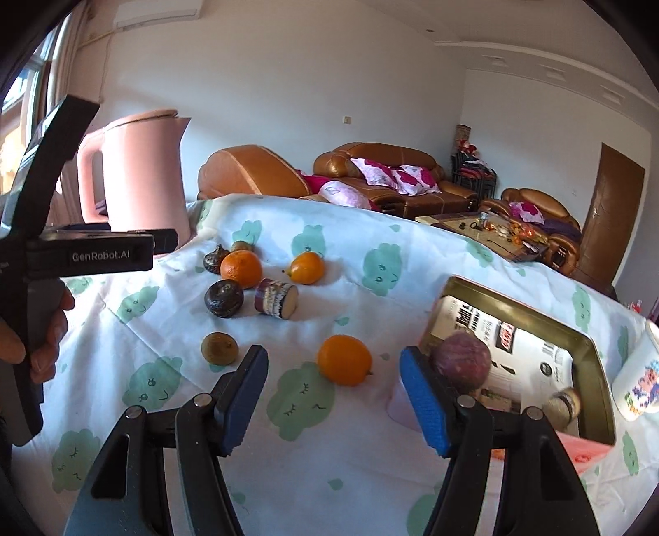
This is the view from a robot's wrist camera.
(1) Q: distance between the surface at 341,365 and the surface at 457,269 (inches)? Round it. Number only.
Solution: 7
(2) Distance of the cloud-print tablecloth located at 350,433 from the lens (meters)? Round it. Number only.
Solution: 0.14
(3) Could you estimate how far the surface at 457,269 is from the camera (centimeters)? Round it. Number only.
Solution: 26
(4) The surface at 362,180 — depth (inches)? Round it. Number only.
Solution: 88
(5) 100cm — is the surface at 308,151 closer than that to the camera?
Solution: No
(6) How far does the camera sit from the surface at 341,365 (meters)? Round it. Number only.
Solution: 0.17
